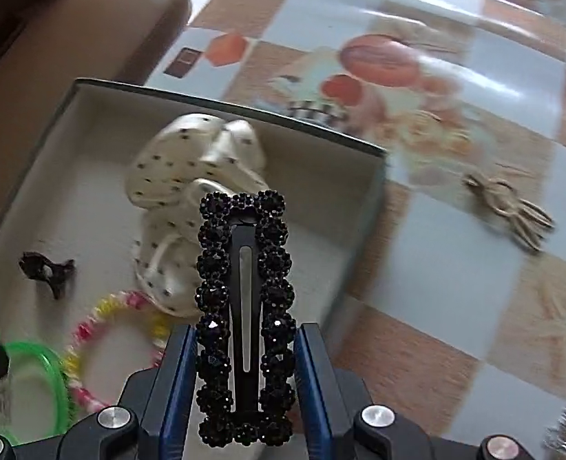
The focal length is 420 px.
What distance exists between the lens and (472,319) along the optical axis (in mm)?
185

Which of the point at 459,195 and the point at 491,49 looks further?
the point at 491,49

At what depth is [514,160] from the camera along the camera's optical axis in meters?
0.203

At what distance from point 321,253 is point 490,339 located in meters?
0.095

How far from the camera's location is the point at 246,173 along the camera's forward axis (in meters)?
0.182

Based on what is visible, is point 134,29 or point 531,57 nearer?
point 531,57

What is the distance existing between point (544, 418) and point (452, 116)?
166mm

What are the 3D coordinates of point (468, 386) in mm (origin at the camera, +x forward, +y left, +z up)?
(176, -88, -72)

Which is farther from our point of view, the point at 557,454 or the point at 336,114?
the point at 336,114

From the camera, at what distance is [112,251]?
0.767ft

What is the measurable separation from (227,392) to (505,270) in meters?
0.148

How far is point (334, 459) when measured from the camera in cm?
7.2

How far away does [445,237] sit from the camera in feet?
0.657

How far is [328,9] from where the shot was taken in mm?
262

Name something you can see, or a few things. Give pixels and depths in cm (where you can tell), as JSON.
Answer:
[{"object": "pink-and-yellow bead bracelet", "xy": [110, 348]}, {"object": "black beaded snap clip", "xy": [244, 313], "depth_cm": 11.9}, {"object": "beige clip", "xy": [509, 210], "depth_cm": 19.4}, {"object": "cream dotted scrunchie", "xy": [186, 175], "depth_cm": 19.9}, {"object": "green bangle", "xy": [41, 382]}]

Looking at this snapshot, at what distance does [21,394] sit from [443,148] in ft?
0.961

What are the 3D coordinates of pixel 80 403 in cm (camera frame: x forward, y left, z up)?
(20.3, 11.1, -9.8)

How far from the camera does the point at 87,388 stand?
0.688 ft
